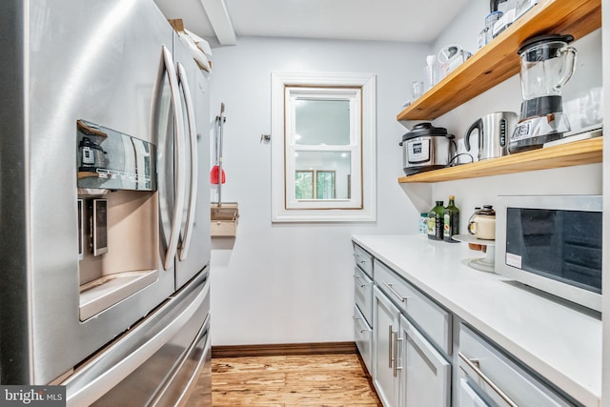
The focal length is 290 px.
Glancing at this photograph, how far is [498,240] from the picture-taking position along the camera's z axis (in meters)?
1.05

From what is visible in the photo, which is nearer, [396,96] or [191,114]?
[191,114]

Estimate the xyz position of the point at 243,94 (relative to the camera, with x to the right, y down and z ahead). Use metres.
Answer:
(-0.46, -0.81, 2.17)

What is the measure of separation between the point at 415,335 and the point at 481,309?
1.38ft

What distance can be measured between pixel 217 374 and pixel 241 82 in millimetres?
2065

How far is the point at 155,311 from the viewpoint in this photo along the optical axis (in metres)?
0.84

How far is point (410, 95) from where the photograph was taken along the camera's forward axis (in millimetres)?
2264

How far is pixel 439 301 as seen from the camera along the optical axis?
97cm

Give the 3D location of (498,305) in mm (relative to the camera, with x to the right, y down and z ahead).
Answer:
(562, 296, 846)

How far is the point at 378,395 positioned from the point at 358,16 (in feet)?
7.63

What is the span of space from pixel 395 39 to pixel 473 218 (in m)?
1.54

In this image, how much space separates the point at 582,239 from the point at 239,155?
1911mm

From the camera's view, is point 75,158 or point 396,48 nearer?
point 75,158

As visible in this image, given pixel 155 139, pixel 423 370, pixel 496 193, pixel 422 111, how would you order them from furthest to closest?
pixel 422 111 > pixel 496 193 > pixel 423 370 > pixel 155 139

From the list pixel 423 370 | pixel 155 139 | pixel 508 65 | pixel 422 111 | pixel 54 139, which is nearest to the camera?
pixel 54 139

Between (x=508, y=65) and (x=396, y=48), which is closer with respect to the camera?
(x=508, y=65)

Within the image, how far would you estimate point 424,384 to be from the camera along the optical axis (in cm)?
109

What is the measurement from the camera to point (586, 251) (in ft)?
2.46

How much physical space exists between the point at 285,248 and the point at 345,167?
2.61 ft

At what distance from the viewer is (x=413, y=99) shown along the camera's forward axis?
7.26 feet

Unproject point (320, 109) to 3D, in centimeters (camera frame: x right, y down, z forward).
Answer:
(13, -75, 234)

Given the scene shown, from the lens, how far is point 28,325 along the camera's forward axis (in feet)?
1.56

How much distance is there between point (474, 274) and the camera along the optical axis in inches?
46.3
